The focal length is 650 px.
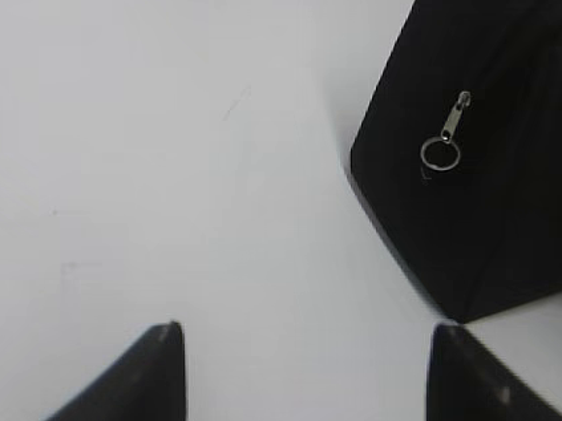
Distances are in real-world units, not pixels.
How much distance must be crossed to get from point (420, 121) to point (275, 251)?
117mm

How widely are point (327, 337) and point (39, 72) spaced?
1.029 feet

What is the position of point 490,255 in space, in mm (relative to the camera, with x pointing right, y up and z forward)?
(110, -24, 339)

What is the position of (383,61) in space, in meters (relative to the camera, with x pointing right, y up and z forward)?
(0.085, 0.124, 0.539)

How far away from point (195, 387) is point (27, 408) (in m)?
0.082

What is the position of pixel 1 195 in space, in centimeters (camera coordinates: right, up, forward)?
(-17.8, 0.9, 42.3)

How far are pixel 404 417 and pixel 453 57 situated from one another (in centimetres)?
18.6

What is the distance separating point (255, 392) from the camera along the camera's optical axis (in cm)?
34.0

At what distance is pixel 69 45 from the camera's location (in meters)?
0.536

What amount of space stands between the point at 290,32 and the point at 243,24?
42mm

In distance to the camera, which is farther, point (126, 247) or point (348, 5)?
point (348, 5)

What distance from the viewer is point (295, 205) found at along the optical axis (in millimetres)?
427

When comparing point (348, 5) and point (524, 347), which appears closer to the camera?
point (524, 347)

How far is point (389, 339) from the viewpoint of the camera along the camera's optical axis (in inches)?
14.35

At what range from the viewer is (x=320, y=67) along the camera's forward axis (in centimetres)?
53.0

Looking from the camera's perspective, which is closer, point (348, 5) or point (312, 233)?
point (312, 233)

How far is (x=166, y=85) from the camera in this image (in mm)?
507

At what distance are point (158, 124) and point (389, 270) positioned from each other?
7.92 inches

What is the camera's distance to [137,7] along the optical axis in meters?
0.579

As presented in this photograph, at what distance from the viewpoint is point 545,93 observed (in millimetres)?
290

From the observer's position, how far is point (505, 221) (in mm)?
327
